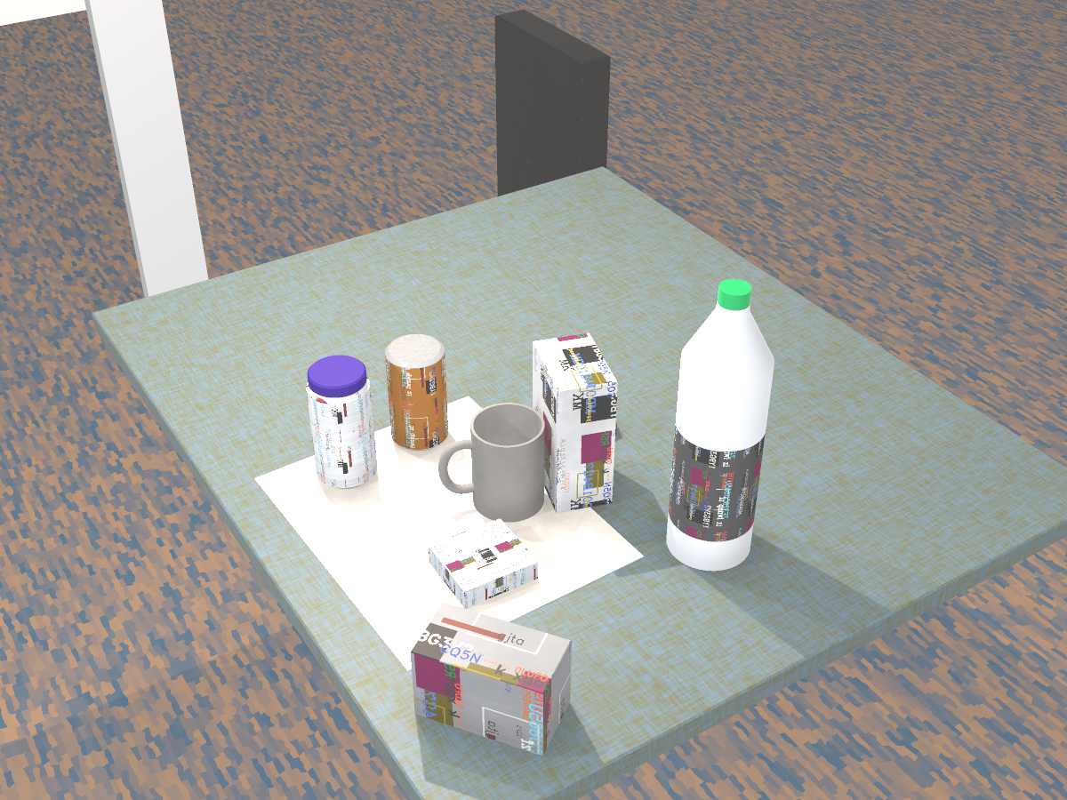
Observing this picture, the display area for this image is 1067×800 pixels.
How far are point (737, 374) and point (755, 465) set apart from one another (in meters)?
0.118

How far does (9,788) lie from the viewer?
2221 mm

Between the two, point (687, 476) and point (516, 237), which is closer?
point (687, 476)

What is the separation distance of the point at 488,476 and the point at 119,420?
1.938 metres

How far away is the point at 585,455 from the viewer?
1.371m

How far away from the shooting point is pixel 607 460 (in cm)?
138.4

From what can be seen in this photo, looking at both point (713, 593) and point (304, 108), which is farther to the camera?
point (304, 108)

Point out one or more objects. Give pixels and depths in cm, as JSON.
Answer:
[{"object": "jar", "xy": [341, 421], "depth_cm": 138.1}, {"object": "can", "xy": [417, 391], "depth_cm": 144.3}]

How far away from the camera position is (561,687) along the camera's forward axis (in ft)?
3.779

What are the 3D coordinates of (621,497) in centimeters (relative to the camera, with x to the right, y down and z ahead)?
(9.7, 10.7, 143.1)

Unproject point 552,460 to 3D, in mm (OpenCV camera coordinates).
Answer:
(20, 65, 1384)

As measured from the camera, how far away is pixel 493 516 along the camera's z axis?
1395 mm

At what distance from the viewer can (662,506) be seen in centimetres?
141.9

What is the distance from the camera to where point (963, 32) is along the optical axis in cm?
514.9

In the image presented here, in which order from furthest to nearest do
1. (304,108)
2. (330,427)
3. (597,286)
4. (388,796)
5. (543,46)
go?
(304,108)
(543,46)
(388,796)
(597,286)
(330,427)

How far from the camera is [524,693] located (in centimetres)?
110.7

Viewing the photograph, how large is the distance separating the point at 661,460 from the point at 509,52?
135.2cm

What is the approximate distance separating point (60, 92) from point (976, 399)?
3329 mm
